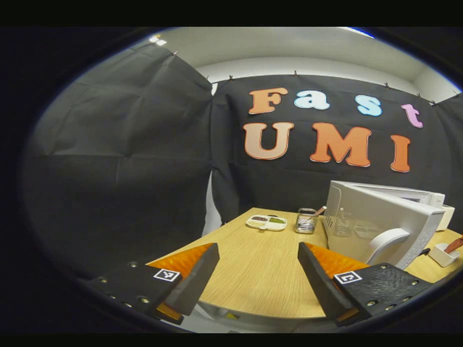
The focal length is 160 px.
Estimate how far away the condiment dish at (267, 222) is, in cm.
70.2
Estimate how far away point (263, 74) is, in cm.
116.5
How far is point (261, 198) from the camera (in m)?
1.06
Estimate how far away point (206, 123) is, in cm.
115.5
